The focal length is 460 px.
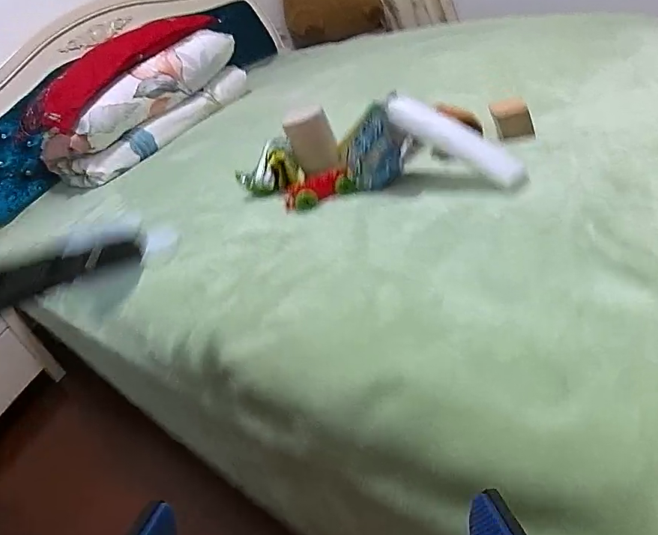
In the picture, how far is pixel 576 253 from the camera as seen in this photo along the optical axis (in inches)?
9.45

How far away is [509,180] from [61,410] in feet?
4.933

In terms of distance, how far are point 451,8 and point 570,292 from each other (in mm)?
2473

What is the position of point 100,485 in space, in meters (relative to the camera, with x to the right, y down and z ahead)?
(-0.579, 0.515, 0.953)

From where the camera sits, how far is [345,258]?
0.318 metres

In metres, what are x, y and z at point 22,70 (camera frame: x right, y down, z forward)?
(-1.202, -0.903, 1.462)

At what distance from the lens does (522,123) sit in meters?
0.417

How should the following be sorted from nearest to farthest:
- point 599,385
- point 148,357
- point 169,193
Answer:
1. point 599,385
2. point 148,357
3. point 169,193

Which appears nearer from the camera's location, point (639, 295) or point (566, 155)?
point (639, 295)

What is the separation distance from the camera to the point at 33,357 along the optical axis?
1.342 metres

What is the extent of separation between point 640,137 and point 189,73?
1362 mm

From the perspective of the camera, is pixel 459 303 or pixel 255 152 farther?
pixel 255 152

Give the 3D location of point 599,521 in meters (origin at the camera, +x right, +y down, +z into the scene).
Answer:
(0.110, 0.093, 0.139)

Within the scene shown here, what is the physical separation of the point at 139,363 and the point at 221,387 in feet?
0.509

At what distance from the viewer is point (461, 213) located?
316mm

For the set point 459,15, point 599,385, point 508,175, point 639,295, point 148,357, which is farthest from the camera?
point 459,15

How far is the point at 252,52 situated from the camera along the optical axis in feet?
7.075

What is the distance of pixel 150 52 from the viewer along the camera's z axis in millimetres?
1320

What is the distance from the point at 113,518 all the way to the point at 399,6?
262.9 centimetres

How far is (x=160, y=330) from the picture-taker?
1.217 ft

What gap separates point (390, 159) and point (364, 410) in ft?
0.731

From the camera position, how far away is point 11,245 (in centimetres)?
113.6

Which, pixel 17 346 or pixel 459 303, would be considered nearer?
pixel 459 303
